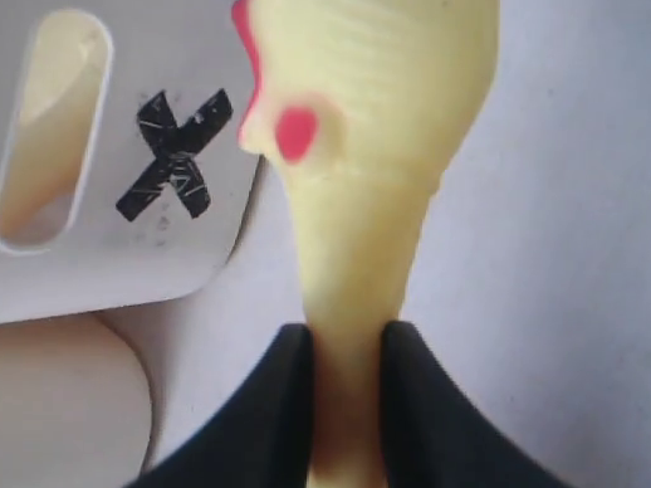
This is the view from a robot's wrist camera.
[request] Looking at this photo, is the point at <248, 63> or the point at <167, 15> farther from where the picture was taken?
a) the point at <167, 15>
b) the point at <248, 63>
[reply] b) the point at <248, 63>
[request] 0.3 meters — is the point at <610, 264> closer than that to the camera?
a) No
b) Yes
[reply] b) Yes
[request] whats closer to the camera the point at <429, 398> or the point at <635, 213>
a) the point at <429, 398>
b) the point at <635, 213>
[reply] a) the point at <429, 398>
[request] I want to know how far the point at <429, 398> is from the point at <635, 213>.
a) 0.070 meters
b) 0.132 meters
c) 0.250 meters
d) 0.037 meters
[reply] b) 0.132 meters
[request] What's the range from the camera to the point at <205, 167>?
a) 0.160 meters
b) 0.103 meters
c) 0.251 meters
[reply] c) 0.251 meters
[request] the camera and the point at <97, 248> less than 0.4 meters apart?
a) No
b) Yes
[reply] b) Yes
[request] Length of the straight line joining the point at <610, 264> and the point at <167, 15>?
a) 0.279 meters
b) 0.102 meters
c) 0.169 meters
d) 0.062 meters
[reply] c) 0.169 meters
